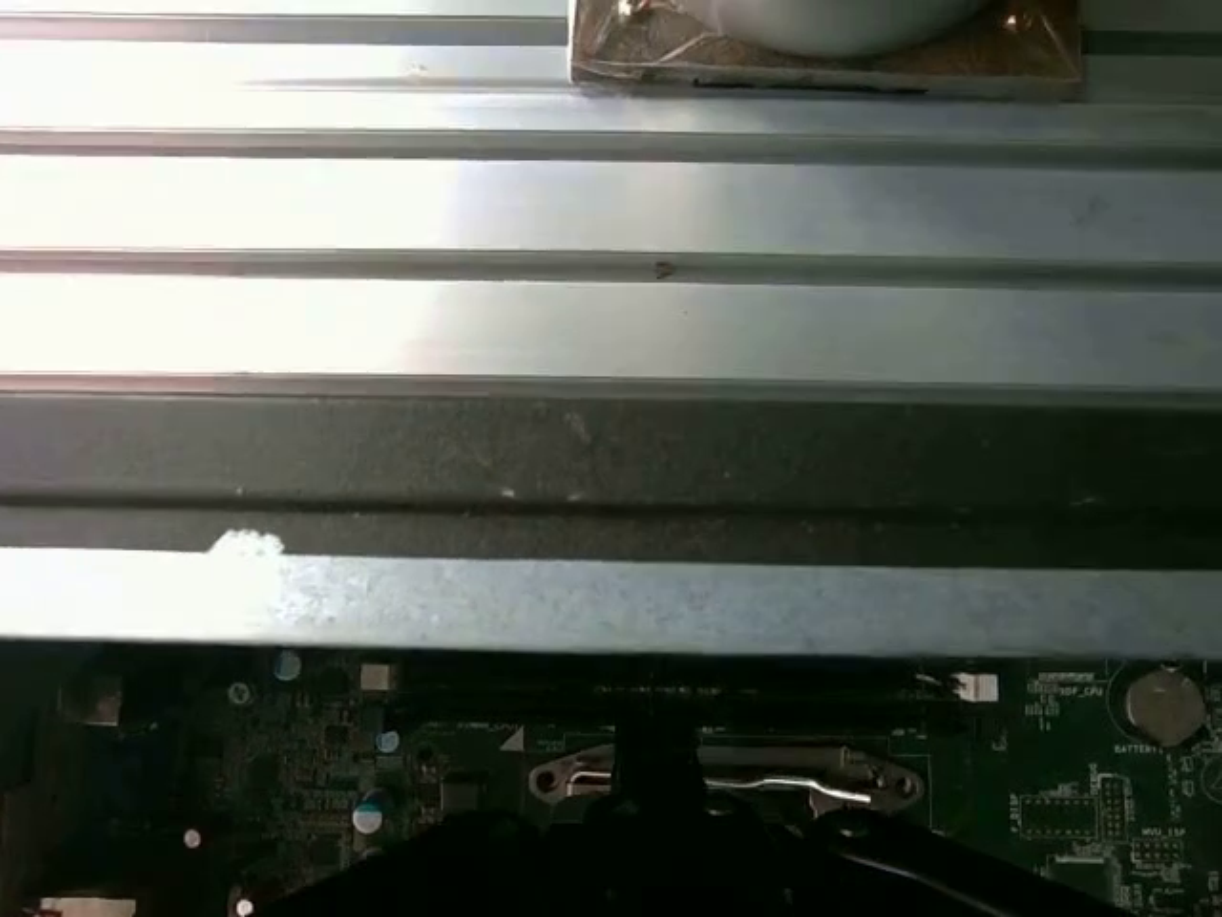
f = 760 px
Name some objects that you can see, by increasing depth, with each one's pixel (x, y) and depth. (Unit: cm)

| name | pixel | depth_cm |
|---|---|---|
| white object | [970, 686] | 18.3 |
| white object | [373, 677] | 18.4 |
| white object | [367, 820] | 19.0 |
| white object | [388, 742] | 19.3 |
| green circuit board | [1047, 770] | 19.8 |

